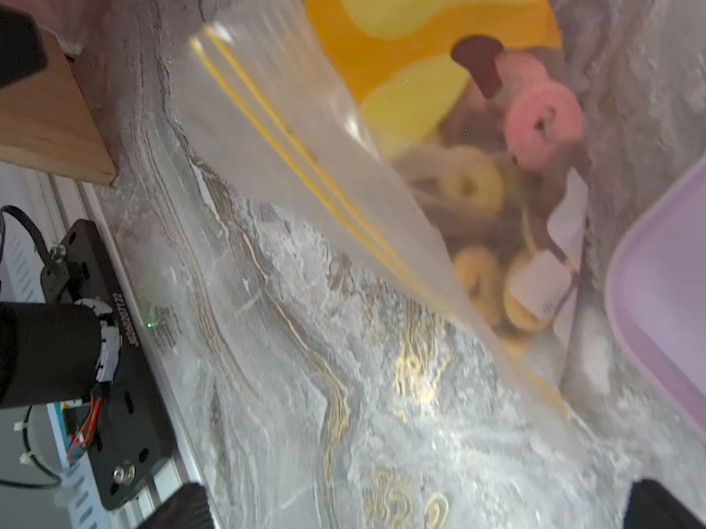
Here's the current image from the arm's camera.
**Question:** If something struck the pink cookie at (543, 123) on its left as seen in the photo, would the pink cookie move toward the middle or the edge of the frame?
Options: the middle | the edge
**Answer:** the edge

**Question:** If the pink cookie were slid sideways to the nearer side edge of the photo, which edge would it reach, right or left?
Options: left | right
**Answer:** right

